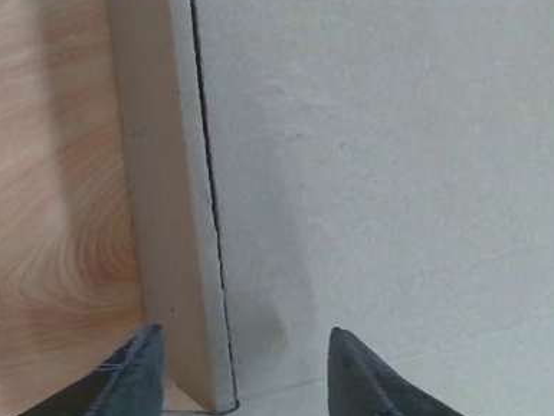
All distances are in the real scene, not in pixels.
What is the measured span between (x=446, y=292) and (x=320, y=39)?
82mm

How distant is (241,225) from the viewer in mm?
149

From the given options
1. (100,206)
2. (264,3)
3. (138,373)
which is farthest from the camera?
(100,206)

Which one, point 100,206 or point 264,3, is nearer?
point 264,3

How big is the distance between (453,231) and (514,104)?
4.4cm

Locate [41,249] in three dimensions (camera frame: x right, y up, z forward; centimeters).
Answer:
(-7.5, -1.3, 19.3)

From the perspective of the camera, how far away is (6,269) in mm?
188

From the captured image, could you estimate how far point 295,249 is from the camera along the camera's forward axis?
0.16 meters

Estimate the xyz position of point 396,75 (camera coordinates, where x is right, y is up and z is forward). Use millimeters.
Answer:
(32, 35, 172)

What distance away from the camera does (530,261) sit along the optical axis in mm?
201

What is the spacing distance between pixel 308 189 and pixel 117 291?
0.08 meters

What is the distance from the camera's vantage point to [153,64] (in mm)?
159

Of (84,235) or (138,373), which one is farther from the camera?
(84,235)

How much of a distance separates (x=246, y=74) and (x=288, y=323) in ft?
0.20

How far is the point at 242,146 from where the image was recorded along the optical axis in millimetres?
150

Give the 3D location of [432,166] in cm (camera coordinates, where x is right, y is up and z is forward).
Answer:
(4.4, 1.1, 18.0)

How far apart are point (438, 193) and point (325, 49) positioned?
0.175 ft

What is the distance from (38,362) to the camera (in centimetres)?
19.3

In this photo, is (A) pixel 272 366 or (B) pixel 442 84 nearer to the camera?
(A) pixel 272 366

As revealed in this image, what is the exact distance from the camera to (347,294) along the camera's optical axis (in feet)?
0.55

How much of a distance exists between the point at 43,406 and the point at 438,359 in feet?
0.42

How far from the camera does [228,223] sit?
0.484 feet

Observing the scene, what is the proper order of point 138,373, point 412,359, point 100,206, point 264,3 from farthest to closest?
point 100,206
point 412,359
point 264,3
point 138,373
